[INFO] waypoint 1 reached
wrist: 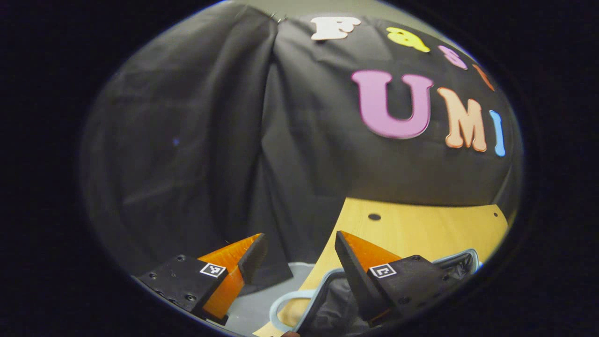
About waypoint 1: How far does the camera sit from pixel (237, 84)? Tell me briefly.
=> 435 mm from the camera.
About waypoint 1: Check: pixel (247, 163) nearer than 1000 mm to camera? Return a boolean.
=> true
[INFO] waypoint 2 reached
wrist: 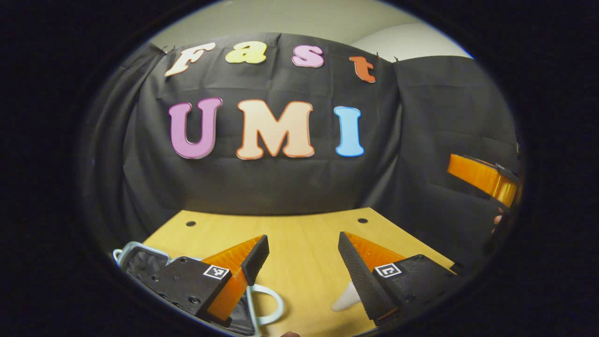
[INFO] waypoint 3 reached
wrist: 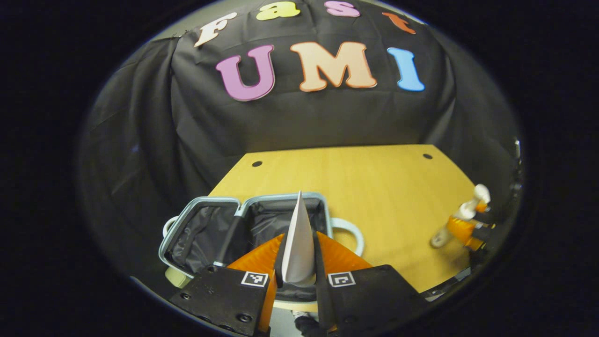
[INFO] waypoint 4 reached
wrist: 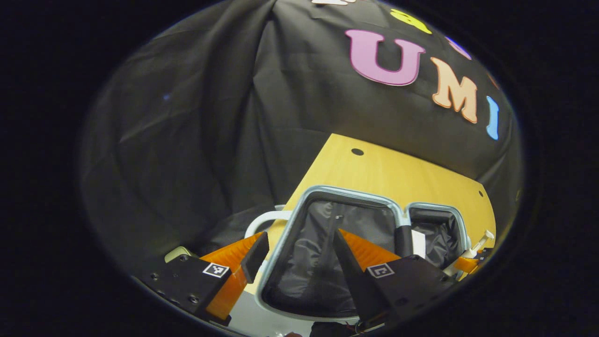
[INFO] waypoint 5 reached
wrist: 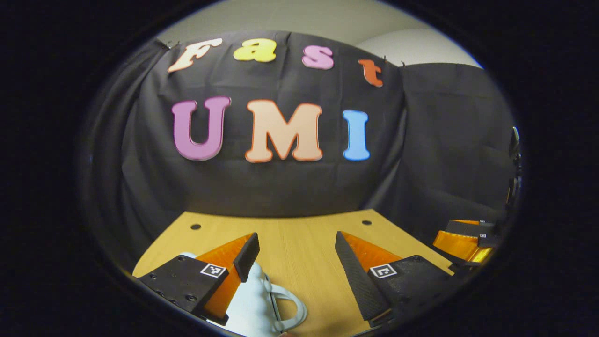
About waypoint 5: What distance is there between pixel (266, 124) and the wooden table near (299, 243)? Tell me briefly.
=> Roughly 549 mm.
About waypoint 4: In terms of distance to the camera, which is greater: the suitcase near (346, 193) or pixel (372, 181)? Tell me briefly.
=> Pixel (372, 181), I'd say.
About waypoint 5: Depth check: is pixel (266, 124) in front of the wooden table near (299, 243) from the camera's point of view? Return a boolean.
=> false
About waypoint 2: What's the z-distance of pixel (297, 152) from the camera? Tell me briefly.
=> 664 mm from the camera.
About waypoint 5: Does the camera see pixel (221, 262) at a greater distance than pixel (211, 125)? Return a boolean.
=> false
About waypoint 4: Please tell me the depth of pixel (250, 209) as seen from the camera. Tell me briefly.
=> Approximately 869 mm.
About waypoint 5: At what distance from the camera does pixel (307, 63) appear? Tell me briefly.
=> Looks like 571 mm.
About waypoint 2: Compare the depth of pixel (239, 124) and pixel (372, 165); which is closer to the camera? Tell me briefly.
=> Closer: pixel (239, 124)
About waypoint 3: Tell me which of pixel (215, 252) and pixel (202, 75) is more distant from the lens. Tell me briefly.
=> pixel (202, 75)
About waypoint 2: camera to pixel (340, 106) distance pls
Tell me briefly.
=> Approximately 677 mm.
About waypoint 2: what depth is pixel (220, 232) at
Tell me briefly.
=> I'd estimate 494 mm.
